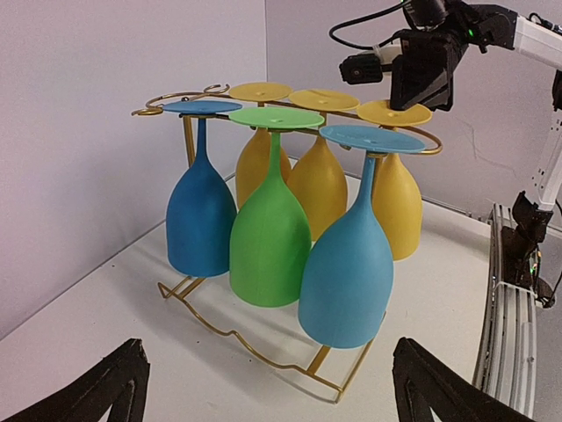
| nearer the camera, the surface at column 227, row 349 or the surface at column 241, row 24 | The surface at column 227, row 349 |
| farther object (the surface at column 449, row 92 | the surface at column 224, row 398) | The surface at column 224, row 398 |
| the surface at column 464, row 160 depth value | 667 millimetres |
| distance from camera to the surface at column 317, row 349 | 416 millimetres |
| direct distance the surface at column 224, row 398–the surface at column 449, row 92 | 484 millimetres |
